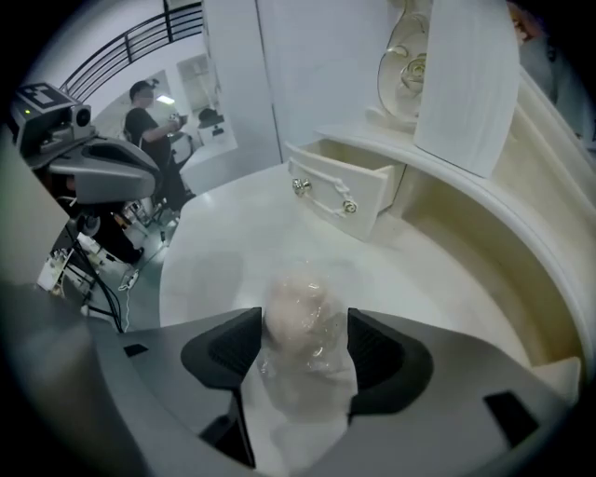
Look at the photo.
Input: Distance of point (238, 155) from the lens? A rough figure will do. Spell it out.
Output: Seventy-one centimetres.
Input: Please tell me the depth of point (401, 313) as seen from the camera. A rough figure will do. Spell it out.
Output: Ten centimetres.
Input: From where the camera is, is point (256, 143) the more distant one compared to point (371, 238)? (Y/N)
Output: Y.
